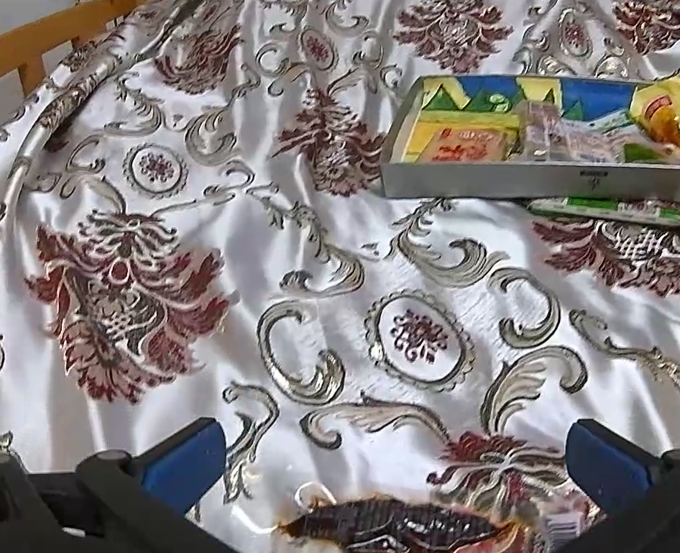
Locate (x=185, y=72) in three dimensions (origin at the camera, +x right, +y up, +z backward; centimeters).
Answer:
(-22.6, 29.1, -70.6)

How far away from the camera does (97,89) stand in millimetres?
576

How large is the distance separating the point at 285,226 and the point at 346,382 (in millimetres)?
164

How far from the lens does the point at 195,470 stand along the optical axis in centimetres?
11.7

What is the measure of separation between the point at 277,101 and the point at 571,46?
0.428 m

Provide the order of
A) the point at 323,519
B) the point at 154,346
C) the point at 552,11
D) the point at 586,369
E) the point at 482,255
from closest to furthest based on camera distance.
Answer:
the point at 323,519, the point at 586,369, the point at 154,346, the point at 482,255, the point at 552,11

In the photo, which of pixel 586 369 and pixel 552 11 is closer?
pixel 586 369

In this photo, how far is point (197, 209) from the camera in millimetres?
417

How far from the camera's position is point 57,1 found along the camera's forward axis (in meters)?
1.097

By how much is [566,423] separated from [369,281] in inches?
6.41

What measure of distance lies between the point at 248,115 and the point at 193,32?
1.170 ft

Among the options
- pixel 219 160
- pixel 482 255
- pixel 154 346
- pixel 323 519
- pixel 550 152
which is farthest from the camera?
pixel 219 160

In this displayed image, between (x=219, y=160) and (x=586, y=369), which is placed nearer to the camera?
(x=586, y=369)

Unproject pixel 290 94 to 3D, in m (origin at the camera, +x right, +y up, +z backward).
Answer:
(-0.060, 0.209, -0.588)

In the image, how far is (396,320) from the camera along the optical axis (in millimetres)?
327

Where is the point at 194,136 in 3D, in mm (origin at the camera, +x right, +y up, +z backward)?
(-158, 150, -545)

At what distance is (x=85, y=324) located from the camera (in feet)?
0.929

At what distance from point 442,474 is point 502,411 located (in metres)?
0.065

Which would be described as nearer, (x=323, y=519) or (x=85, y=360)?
(x=323, y=519)

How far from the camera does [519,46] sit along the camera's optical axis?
26.15 inches

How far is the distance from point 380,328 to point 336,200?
0.173m

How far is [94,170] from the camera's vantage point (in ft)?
1.466

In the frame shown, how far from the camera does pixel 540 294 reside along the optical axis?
0.335 metres
